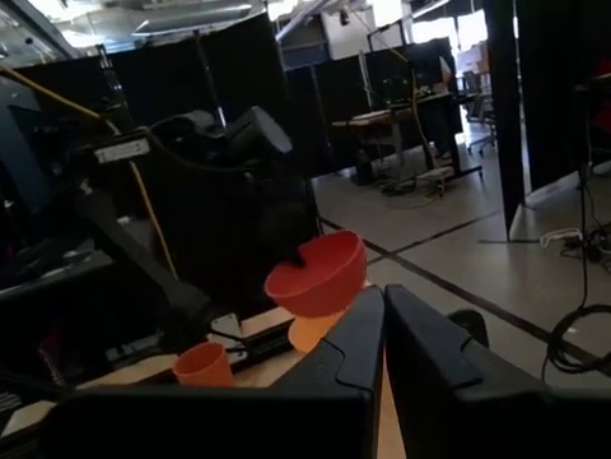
> Could you estimate how far the surface at (x=535, y=318) is from the camera, in meters? Roughly is fine.
2.0
> Could you estimate how far the surface at (x=214, y=46) is from the camera, in meters? Roughly is fine.
2.6
> Could you estimate how far the surface at (x=415, y=221) is from the camera, in meters? Roughly is fine.
3.9
> Could you estimate how far the surface at (x=411, y=251) is from the camera, in meters? Roughly is fine.
3.3
